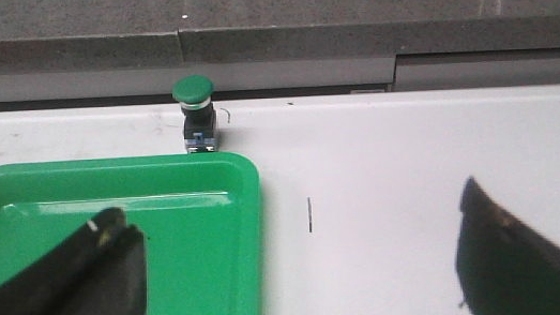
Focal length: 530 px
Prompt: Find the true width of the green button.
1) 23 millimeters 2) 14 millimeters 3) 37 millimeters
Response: 3)

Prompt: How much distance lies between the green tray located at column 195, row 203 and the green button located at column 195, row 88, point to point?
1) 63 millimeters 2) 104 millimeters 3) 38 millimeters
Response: 2)

